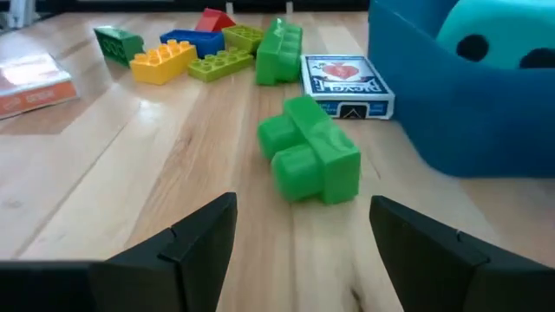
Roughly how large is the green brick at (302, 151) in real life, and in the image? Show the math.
Physical size: about 6.2 cm
Edge pixels: (273, 117), (344, 200)
Apparent size = sqrt((344 - 273)^2 + (200 - 117)^2) = 109 px
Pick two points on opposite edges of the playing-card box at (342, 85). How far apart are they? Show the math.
Physical size: about 6.4 cm
Edge pixels: (303, 85), (388, 87)
Apparent size = sqrt((388 - 303)^2 + (87 - 85)^2) = 85 px
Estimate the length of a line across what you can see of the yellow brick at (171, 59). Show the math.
Physical size: about 6.7 cm
Edge pixels: (134, 75), (195, 49)
Apparent size = sqrt((195 - 134)^2 + (75 - 49)^2) = 66 px
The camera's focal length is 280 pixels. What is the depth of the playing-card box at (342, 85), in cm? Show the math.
Depth = focal length * physical size / apparent size = 280 * 6.4 / 85 = 21.1 cm
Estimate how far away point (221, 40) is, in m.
0.318
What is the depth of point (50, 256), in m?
0.123
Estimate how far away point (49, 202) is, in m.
0.149
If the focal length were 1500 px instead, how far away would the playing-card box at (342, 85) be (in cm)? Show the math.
Depth = focal length * physical size / apparent size = 1500 * 6.4 / 85 = 112.9 cm
